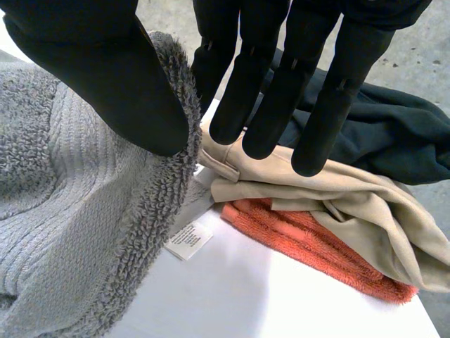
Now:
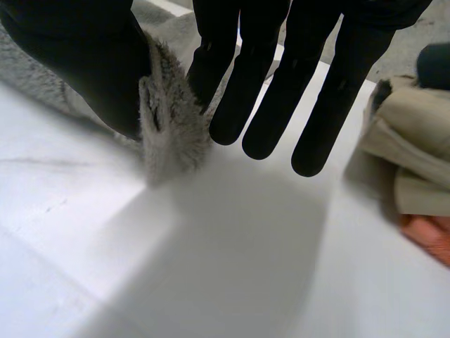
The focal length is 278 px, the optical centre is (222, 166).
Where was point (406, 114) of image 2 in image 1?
[207, 144]
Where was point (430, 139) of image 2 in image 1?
[219, 158]
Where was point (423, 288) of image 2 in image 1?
[223, 245]
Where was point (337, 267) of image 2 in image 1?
[171, 239]
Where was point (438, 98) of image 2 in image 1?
hidden
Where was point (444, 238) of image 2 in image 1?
[239, 216]
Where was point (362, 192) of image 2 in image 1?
[199, 193]
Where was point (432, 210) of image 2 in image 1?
[230, 199]
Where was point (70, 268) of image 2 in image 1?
out of view
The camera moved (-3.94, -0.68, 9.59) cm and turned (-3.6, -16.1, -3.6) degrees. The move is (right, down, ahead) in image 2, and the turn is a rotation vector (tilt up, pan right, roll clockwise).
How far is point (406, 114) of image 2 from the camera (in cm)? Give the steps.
In image 1: (207, 144)
Lens distortion: small
Corrected for the turn = (207, 144) rotated by (3.6, 16.1, 3.6) degrees = (288, 127)
Shift in x = 288 - 406 = -118 px
Pixels from centre = 288 - 222 = 66 px
Depth = (focal length × move right - pixels from centre × move ahead) / shift = (278 × (-3.94) - 66 × 9.59) / (-118) = (-1095.32 - 632.94) / (-118) = -1728.26 / (-118) = 14.6 cm
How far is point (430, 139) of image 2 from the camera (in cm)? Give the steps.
In image 1: (219, 158)
Lens distortion: small
Corrected for the turn = (219, 158) rotated by (3.6, 16.1, 3.6) degrees = (300, 142)
Shift in x = 300 - 430 = -130 px
Pixels from centre = 300 - 222 = 78 px
Depth = (focal length × move right - pixels from centre × move ahead) / shift = (278 × (-3.94) - 78 × 9.59) / (-130) = (-1095.32 - 748.02) / (-130) = -1843.34 / (-130) = 14.2 cm
